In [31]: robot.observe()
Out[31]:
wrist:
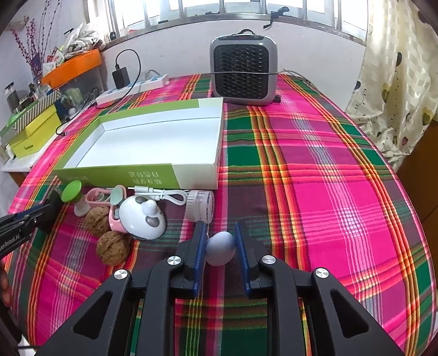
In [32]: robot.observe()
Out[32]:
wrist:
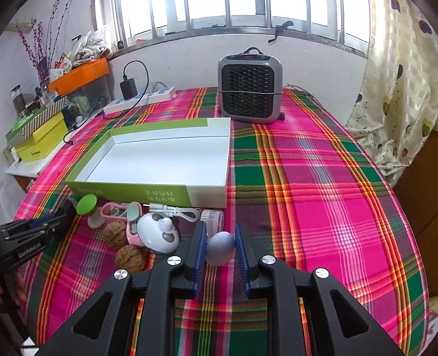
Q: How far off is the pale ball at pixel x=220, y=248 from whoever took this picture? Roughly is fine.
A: Approximately 109 millimeters.
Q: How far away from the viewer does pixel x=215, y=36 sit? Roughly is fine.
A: Approximately 454 millimeters.
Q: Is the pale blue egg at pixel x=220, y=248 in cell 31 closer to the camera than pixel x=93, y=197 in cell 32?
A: Yes.
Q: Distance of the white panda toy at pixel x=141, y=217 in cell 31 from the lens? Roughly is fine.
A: Approximately 128 millimeters.
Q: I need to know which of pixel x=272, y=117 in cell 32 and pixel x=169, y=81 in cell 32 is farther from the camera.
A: Pixel x=169, y=81 in cell 32.
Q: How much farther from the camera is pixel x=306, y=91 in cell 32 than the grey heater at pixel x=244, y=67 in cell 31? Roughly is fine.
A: 243 millimeters.
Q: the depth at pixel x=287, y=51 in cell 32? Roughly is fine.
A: Approximately 448 millimeters.
